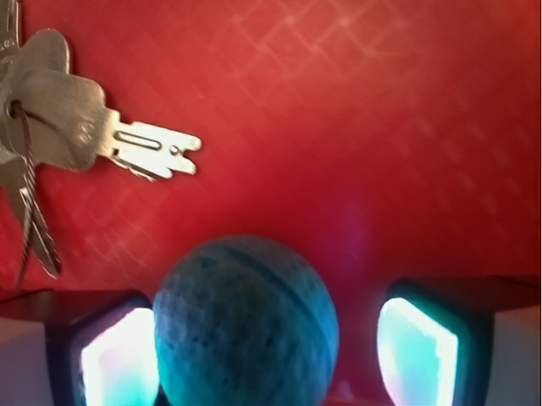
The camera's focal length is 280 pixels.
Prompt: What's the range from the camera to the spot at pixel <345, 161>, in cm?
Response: Looks like 8.8 cm.

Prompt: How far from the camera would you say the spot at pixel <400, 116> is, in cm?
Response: Estimated at 8.2 cm.

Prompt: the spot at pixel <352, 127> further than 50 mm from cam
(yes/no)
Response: Yes

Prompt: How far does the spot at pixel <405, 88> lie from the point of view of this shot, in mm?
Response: About 80 mm from the camera.

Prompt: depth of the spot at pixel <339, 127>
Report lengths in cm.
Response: The depth is 8.7 cm.

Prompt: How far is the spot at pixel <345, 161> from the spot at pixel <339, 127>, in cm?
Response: Just about 1.1 cm.

